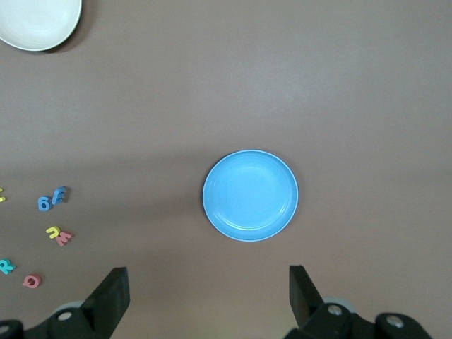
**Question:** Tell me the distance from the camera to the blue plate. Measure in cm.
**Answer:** 58.3 centimeters

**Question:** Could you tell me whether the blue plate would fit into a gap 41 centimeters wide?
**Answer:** Yep

